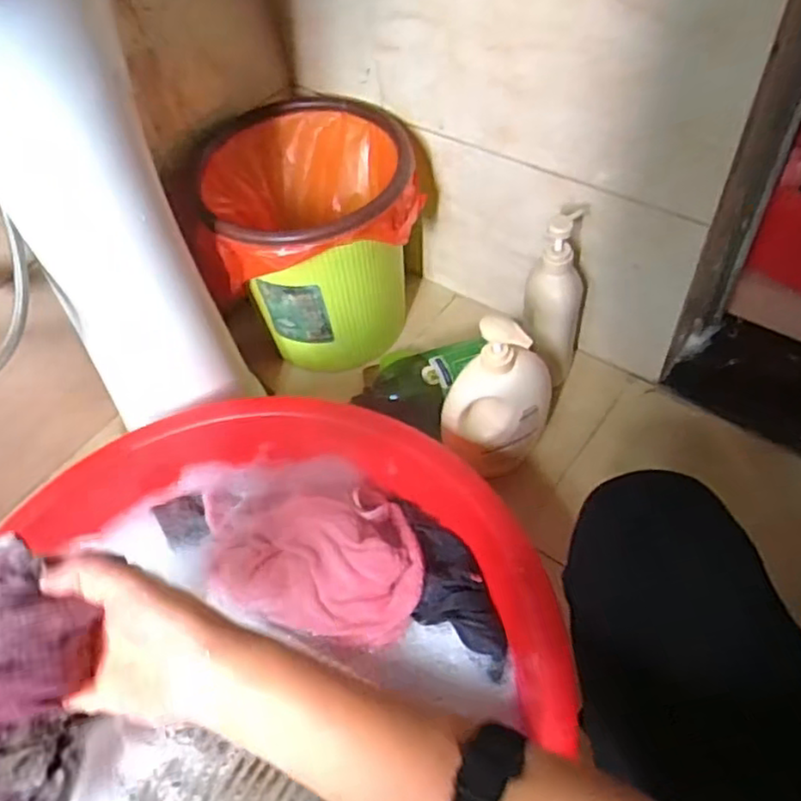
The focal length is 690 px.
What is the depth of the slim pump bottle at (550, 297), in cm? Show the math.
Edge pixels: (567, 206), (553, 388)
Real size: about 23.1 cm
Size in the image = sqrt((567 - 553)^2 + (388 - 206)^2) = 183 px
Distance = focal length * real size / size in the image = 690 * 23.1 / 183 = 87.1 cm
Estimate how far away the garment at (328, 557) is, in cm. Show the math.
Edge pixels: (206, 571), (424, 571)
Real size: about 22.6 cm
Size in the image = 424 - 206 = 218 px
Distance = focal length * real size / size in the image = 690 * 22.6 / 218 = 71.5 cm
